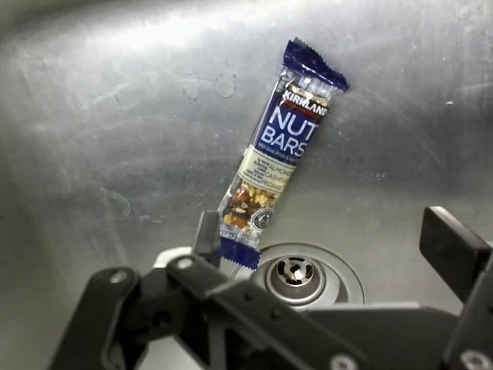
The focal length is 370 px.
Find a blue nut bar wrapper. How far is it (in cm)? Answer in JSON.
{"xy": [309, 82], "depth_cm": 23.7}
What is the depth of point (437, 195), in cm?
27.0
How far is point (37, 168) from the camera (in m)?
0.28
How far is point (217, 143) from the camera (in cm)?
27.2
